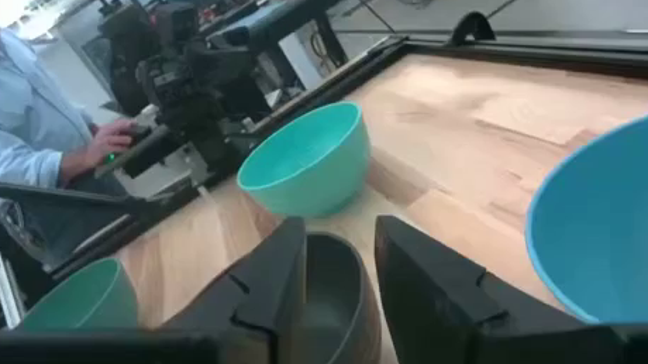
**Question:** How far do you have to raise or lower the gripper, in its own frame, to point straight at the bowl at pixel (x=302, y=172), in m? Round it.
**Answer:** 0.11 m down

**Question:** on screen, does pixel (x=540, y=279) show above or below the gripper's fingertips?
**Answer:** below

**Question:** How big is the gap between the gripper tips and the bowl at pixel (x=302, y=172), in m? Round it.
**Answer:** 0.30 m

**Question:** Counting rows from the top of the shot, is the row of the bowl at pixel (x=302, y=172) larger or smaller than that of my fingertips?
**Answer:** smaller

